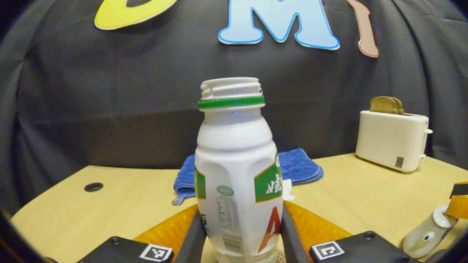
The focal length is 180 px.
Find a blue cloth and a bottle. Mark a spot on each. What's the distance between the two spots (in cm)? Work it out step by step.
Blue cloth: pixel (300, 168), depth ≈ 41.3 cm
Bottle: pixel (237, 163), depth ≈ 9.0 cm
Difference in the image plane ≈ 18.7 cm
Depth difference = 41.3 - 9.0 = 32.3 cm
Straight-line distance = √(difference in the image plane² + depth difference²) = √(18.7² + 32.3²) = 37.3 cm
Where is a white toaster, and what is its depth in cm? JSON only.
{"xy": [384, 127], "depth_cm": 38.5}
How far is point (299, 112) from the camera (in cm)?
48.8
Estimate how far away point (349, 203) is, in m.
0.269
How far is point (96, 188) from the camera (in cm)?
30.0
